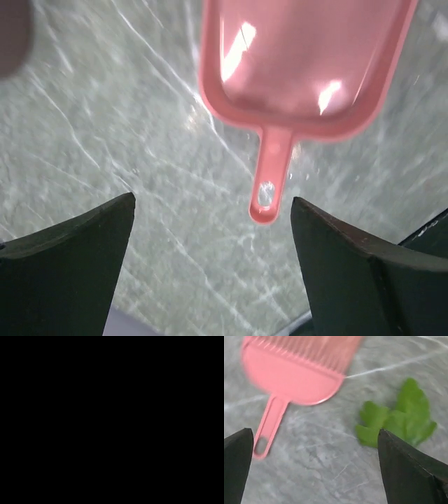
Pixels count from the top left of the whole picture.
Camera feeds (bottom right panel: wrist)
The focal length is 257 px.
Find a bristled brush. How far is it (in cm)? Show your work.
Pixel: (299, 346)
Endpoints: (241, 359), (329, 398)
Apparent size = √((329 - 241)² + (398 - 359)²) = 96 px
True size ≈ 11.1 cm
Depth = focal length × true size / apparent size = 257 × 11.1 / 96 = 29.7 cm
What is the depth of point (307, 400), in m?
0.306
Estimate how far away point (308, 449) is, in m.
0.319
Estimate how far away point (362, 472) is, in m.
0.333
